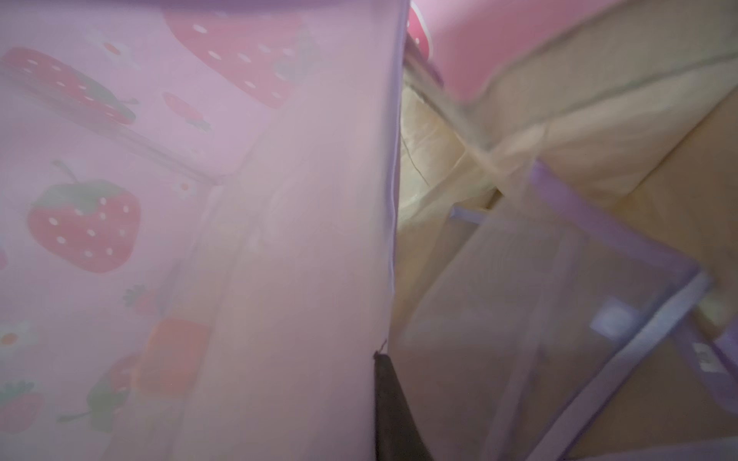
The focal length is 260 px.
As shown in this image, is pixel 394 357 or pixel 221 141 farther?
pixel 221 141

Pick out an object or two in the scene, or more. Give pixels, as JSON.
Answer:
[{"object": "pencil pouch", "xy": [319, 239]}]

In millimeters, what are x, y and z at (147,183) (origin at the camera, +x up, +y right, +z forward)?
(97, -534, 632)

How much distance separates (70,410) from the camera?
21.07 inches

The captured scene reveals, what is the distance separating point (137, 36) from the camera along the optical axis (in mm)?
331

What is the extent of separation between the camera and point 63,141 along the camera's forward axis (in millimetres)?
522

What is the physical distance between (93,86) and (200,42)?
31.5 cm

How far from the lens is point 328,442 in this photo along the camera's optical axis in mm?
61

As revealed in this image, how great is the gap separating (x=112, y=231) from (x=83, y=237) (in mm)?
47

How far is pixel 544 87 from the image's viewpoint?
70 mm

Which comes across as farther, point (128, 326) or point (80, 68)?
point (128, 326)

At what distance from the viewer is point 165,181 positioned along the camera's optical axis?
66.3cm

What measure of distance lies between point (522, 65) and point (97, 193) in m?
0.798

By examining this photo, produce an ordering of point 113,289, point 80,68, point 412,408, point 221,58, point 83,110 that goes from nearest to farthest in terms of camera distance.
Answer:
point 412,408 < point 221,58 < point 80,68 < point 83,110 < point 113,289

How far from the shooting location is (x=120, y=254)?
0.595 m

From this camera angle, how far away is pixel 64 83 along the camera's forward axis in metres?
0.464

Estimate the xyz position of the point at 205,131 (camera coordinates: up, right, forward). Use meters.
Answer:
(0.177, -0.319, 0.516)

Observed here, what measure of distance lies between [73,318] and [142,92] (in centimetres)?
46.3
